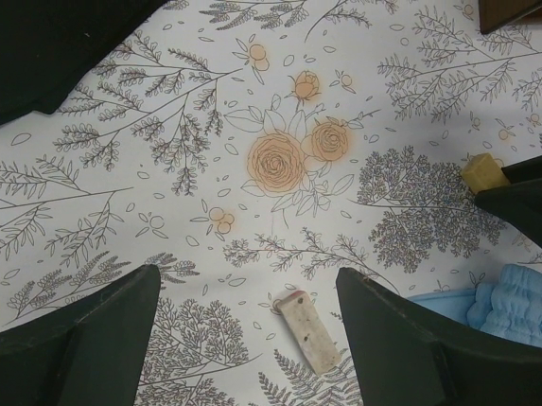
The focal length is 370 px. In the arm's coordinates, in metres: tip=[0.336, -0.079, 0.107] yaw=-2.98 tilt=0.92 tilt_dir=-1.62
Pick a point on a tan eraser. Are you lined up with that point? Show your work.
Tan eraser: pixel (481, 174)
Going straight down, the gripper lands at: (212, 261)
Offset right in the image ~ 0.192 m
Offset up in the image ~ 0.061 m
Image right, in the arm's axes = (cos(yaw), sin(yaw)) = (cos(-2.98), sin(-2.98)) = (-0.987, -0.161)
Image up, in the arm's axes = (-sin(yaw), cos(yaw)) = (0.161, -0.987)
Move = offset right * image right + offset up * image up = 0.192 * (-0.987, -0.161) + 0.061 * (0.161, -0.987) = (-0.180, -0.091) m
Goal = tip + move = (0.336, -0.079) + (-0.180, -0.091) = (0.156, -0.170) m
Distance to move = sqrt((-0.180)**2 + (-0.091)**2) = 0.202 m
Lined up (within 0.02 m)? 0.202 >= 0.02, so no
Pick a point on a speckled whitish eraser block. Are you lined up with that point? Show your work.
Speckled whitish eraser block: pixel (301, 316)
Going straight down, the gripper lands at: (212, 261)
Offset right in the image ~ 0.055 m
Offset up in the image ~ -0.035 m
Image right, in the arm's axes = (cos(yaw), sin(yaw)) = (cos(-2.98), sin(-2.98)) = (-0.987, -0.161)
Image up, in the arm's axes = (-sin(yaw), cos(yaw)) = (0.161, -0.987)
Move = offset right * image right + offset up * image up = 0.055 * (-0.987, -0.161) + (-0.035) * (0.161, -0.987) = (-0.060, 0.026) m
Goal = tip + move = (0.336, -0.079) + (-0.060, 0.026) = (0.276, -0.053) m
Distance to move = sqrt((-0.060)**2 + 0.026**2) = 0.065 m
Lined up (within 0.02 m)? 0.065 >= 0.02, so no
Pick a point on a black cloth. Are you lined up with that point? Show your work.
Black cloth: pixel (24, 51)
Going straight down, the gripper lands at: (212, 261)
Offset right in the image ~ -0.104 m
Offset up in the image ~ 0.113 m
Image right, in the arm's axes = (cos(yaw), sin(yaw)) = (cos(-2.98), sin(-2.98)) = (-0.987, -0.161)
Image up, in the arm's axes = (-sin(yaw), cos(yaw)) = (0.161, -0.987)
Move = offset right * image right + offset up * image up = -0.104 * (-0.987, -0.161) + 0.113 * (0.161, -0.987) = (0.121, -0.095) m
Goal = tip + move = (0.336, -0.079) + (0.121, -0.095) = (0.457, -0.174) m
Distance to move = sqrt(0.121**2 + (-0.095)**2) = 0.154 m
Lined up (within 0.02 m)? 0.154 >= 0.02, so no
